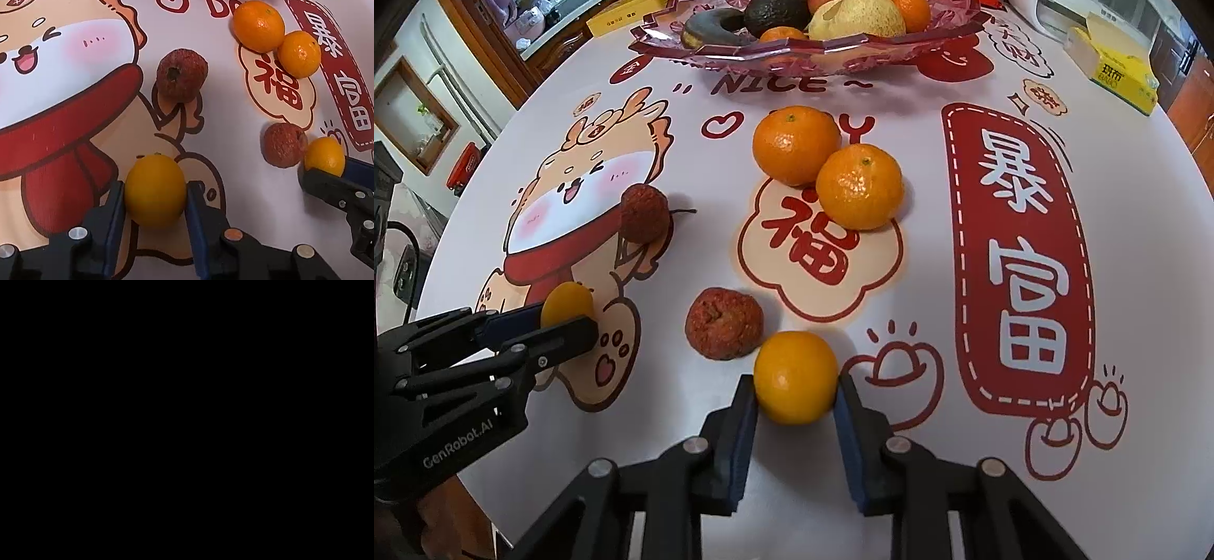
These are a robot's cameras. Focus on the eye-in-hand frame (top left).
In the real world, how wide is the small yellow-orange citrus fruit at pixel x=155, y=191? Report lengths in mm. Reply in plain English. For the small yellow-orange citrus fruit at pixel x=155, y=191, the width is 28 millimetres.
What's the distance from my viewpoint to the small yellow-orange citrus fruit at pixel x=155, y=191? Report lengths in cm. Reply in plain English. The estimated depth of the small yellow-orange citrus fruit at pixel x=155, y=191 from the camera is 10.1 centimetres.
